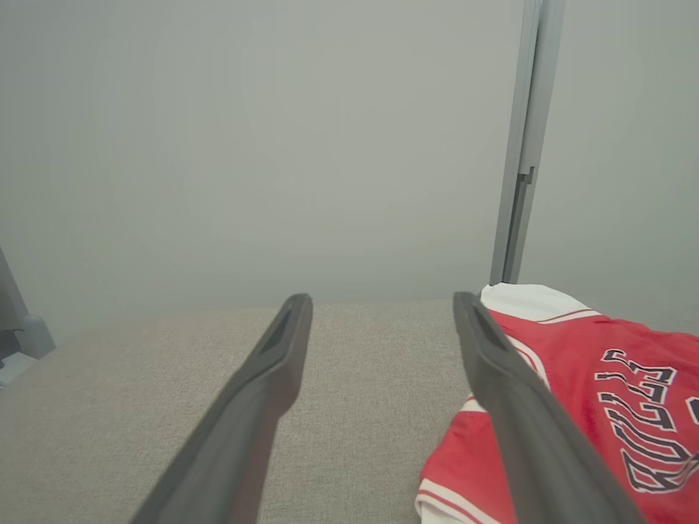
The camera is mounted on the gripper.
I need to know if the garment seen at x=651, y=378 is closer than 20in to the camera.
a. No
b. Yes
b. Yes
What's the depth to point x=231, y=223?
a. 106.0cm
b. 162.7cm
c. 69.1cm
c. 69.1cm
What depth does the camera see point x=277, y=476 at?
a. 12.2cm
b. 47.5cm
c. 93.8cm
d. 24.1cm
d. 24.1cm
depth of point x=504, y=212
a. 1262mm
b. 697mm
b. 697mm
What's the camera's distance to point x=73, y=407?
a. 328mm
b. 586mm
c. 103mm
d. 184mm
a. 328mm
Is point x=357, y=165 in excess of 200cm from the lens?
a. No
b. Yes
a. No
